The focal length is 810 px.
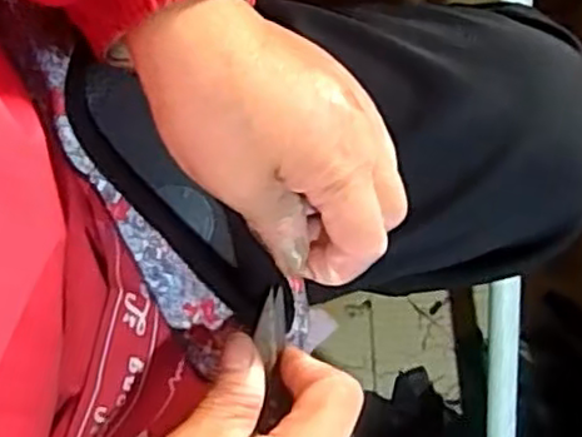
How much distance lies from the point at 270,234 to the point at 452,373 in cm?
50.3

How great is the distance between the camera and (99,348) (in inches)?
13.76

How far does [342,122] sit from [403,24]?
118 millimetres

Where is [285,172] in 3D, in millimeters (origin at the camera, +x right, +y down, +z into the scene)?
(-2, -18, 306)

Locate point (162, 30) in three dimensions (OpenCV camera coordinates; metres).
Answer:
(-0.046, -0.068, 0.290)

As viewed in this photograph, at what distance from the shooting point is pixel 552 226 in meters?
0.42

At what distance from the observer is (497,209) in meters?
0.39

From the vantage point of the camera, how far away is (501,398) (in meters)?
0.68

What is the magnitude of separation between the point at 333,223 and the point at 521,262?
0.17 metres

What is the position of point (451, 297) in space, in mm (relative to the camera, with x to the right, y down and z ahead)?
(157, 76, 802)

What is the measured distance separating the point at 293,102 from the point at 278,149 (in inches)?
0.73

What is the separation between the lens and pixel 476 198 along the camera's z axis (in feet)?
1.25

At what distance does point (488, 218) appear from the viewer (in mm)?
396

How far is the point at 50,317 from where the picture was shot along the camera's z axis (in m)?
0.32

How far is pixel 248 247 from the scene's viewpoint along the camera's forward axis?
0.36 meters

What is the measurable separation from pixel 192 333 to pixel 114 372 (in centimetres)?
4.4

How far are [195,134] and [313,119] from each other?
4.4 cm

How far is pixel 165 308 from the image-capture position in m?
0.38
